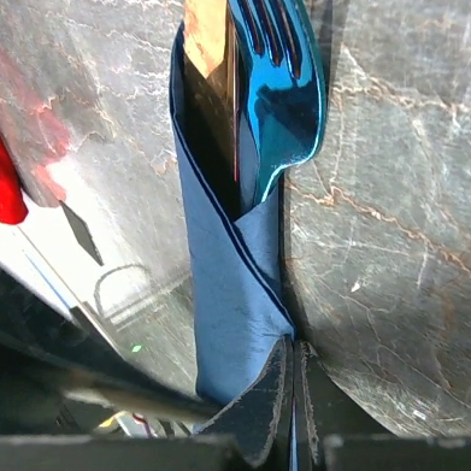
Q: What is the fingertip distance to the fork at (278, 98)? Report lengths in metres.
A: 0.080 metres
